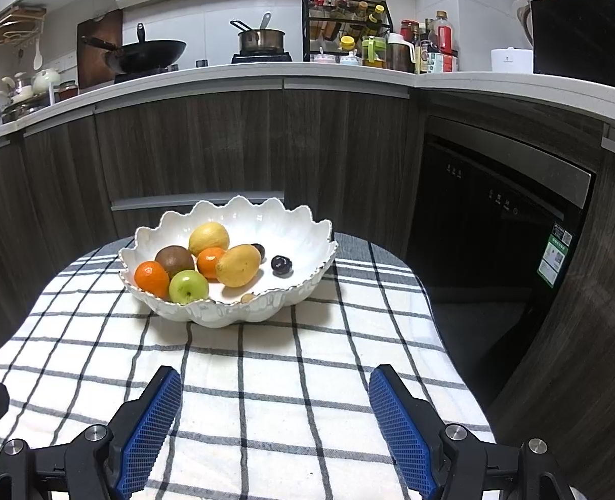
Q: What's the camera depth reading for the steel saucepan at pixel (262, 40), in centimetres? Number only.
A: 89.7
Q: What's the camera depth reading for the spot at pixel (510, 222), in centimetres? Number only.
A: 46.1
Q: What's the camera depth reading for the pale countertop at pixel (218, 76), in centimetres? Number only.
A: 72.8
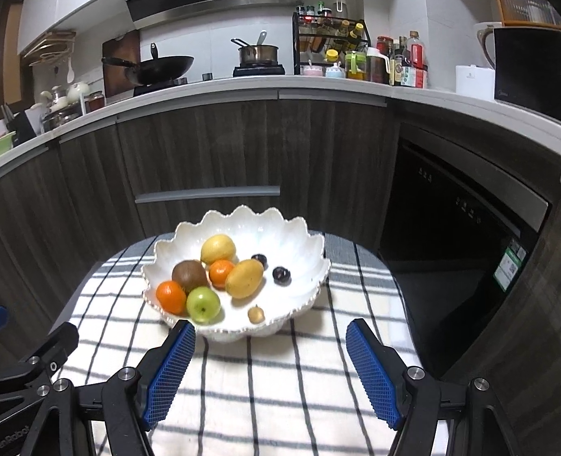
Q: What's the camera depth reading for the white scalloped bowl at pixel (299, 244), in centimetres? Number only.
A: 42.5
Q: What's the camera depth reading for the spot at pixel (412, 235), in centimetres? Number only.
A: 68.5
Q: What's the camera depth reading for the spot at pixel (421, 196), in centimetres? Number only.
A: 62.4
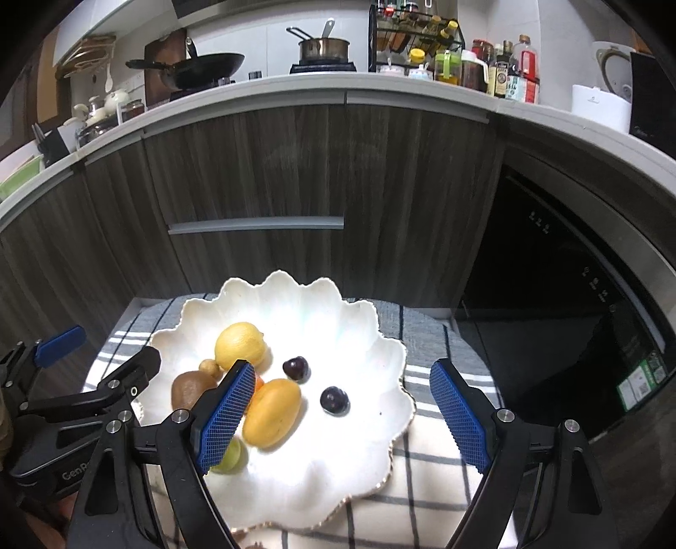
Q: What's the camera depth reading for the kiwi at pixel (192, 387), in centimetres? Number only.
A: 21.4
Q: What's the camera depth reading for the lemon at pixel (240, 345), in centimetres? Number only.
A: 25.6
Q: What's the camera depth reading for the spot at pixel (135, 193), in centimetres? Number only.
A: 60.7
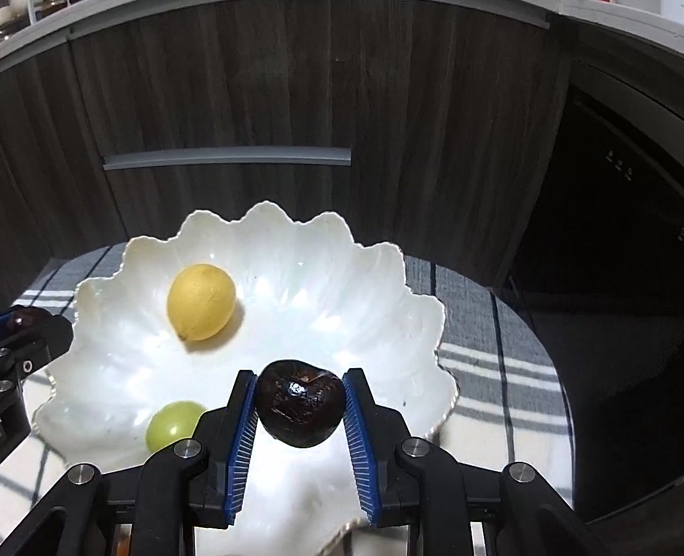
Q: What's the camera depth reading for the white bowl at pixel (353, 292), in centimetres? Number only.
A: 29.2
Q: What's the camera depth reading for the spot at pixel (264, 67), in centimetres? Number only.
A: 56.4
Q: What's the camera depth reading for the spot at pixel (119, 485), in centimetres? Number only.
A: 5.7
